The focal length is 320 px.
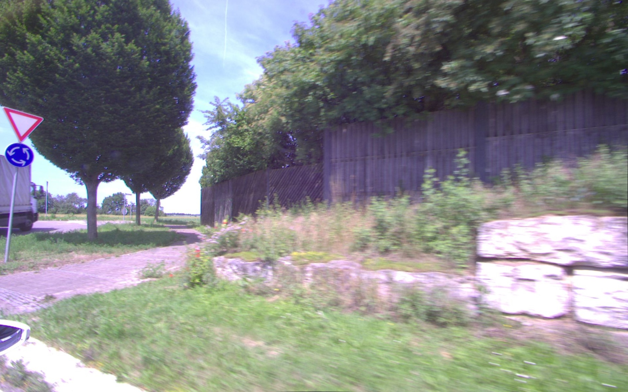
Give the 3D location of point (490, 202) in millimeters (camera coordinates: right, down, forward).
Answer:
(2206, 4, 4033)

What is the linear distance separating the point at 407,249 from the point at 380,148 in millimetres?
2588

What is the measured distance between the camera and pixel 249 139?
13.1m

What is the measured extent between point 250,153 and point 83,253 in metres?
7.41

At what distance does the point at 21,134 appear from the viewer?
318 inches

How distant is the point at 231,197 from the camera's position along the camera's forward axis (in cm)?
1819

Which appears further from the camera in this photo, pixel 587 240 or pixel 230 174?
pixel 230 174

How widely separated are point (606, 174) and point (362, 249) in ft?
9.99

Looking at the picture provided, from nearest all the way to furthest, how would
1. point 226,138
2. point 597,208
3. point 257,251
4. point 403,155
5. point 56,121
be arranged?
1. point 597,208
2. point 257,251
3. point 403,155
4. point 56,121
5. point 226,138

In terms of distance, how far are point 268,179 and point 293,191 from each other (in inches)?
65.2

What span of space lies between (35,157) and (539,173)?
1130 centimetres

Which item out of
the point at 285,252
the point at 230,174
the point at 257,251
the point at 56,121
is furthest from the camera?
the point at 230,174

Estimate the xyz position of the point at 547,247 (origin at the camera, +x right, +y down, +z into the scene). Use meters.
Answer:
(2.40, 0.45, 3.31)

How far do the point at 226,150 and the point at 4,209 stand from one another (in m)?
10.4

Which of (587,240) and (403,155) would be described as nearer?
(587,240)

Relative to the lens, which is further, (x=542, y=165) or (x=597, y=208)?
(x=542, y=165)

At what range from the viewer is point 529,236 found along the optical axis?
338 centimetres

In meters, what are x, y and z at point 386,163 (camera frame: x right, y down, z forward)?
(1.41, -0.72, 6.30)

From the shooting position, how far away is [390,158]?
632 centimetres

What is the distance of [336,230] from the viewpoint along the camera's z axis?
5.25 meters

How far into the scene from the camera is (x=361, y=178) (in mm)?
6554

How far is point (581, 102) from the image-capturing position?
486 centimetres

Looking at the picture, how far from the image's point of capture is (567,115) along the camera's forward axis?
16.2 ft
